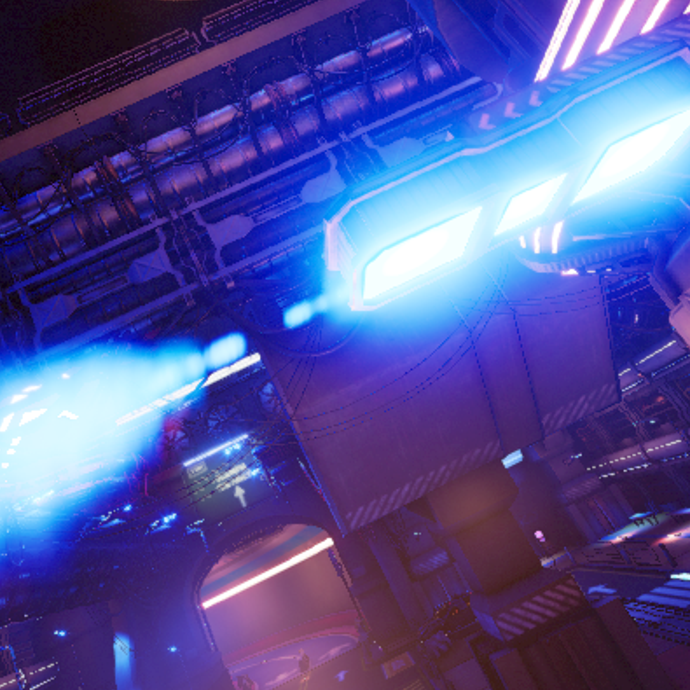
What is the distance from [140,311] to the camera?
13.4 meters

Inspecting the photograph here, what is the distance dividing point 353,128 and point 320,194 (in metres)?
2.34

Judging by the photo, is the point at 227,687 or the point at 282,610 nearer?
the point at 227,687

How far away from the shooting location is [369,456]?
17.5 metres

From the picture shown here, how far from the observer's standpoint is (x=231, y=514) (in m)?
45.2

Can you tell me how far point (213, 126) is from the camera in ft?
47.0

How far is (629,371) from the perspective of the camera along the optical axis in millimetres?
36462

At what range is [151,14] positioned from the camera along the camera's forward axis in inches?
2425

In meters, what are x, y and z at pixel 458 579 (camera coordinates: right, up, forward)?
(7.81, -16.77, 42.26)

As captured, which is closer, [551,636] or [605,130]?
[605,130]

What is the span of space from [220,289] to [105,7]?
60.4m

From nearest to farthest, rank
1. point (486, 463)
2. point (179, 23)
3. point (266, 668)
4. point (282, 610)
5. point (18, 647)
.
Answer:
point (486, 463), point (18, 647), point (266, 668), point (179, 23), point (282, 610)

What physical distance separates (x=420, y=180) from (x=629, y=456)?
4491 cm

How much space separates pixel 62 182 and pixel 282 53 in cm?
663

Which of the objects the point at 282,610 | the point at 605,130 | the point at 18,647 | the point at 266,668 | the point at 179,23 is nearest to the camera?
the point at 605,130

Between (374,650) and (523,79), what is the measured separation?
40.2 meters

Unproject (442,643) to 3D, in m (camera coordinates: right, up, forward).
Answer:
(5.11, -16.38, 32.28)

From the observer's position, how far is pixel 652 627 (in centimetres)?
2257

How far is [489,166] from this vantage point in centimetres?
102

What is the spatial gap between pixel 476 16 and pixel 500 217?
6.01 metres

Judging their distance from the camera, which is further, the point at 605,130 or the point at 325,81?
the point at 325,81

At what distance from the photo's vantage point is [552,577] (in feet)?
59.5

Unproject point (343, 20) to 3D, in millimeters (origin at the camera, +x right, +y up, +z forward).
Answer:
(-115, 8438, 14398)
